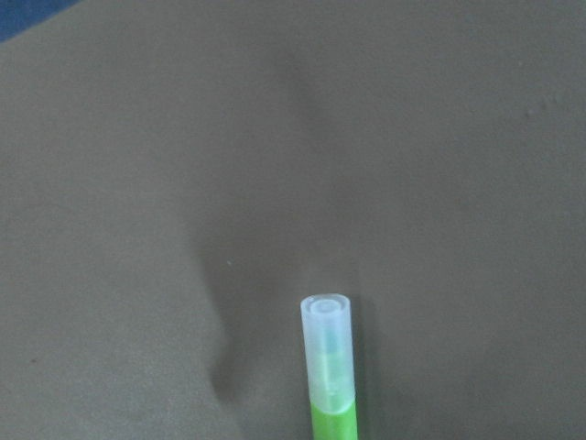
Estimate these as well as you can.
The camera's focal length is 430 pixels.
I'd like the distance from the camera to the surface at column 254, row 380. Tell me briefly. 6.1 in or so.
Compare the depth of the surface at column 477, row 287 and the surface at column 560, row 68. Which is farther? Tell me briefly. The surface at column 477, row 287 is further.
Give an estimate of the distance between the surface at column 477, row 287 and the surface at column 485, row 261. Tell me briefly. It comes to 0.4 in.
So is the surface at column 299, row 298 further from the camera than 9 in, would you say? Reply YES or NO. NO
